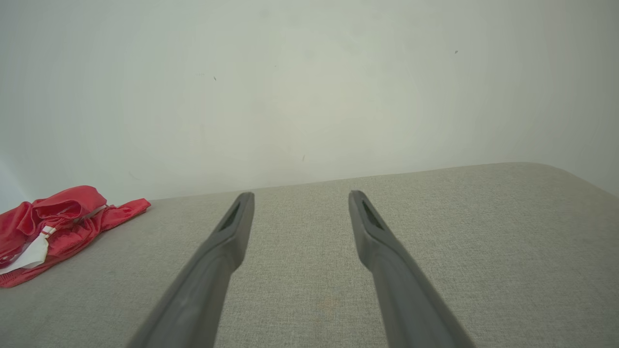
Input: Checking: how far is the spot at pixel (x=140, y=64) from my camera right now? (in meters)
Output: Approximately 0.623 m
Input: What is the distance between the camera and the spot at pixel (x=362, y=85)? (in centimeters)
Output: Approximately 57.4 cm
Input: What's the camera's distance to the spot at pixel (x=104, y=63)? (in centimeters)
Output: Approximately 63.5 cm
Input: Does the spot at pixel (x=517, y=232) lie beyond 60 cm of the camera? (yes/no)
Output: No
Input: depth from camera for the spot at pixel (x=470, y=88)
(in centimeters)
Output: Approximately 54.5 cm
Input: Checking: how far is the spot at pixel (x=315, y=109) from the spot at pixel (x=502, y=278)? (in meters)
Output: Approximately 0.522 m
